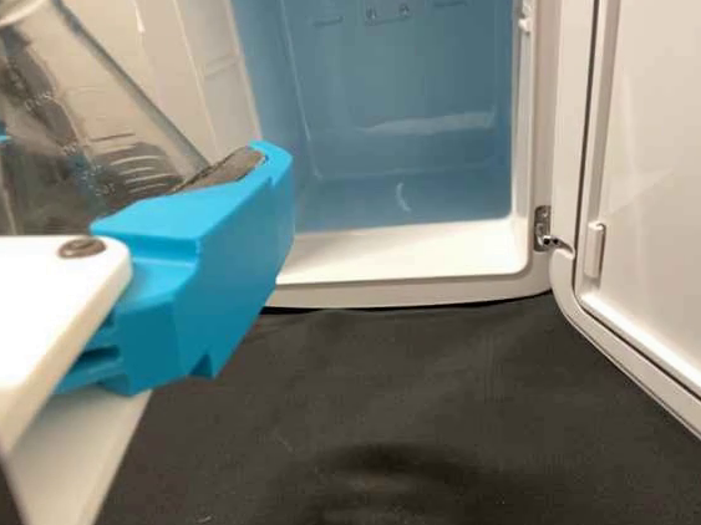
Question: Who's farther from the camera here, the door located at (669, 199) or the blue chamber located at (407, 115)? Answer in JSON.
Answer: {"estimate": "blue chamber"}

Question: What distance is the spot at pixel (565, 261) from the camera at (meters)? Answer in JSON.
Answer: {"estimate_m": 0.351}

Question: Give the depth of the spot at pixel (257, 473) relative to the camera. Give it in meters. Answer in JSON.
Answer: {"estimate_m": 0.309}

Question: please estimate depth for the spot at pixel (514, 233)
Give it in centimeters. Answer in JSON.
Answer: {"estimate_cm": 42.6}

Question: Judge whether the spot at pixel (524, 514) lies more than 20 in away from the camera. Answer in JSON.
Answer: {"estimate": false}

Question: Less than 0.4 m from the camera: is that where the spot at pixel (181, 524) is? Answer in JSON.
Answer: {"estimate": true}

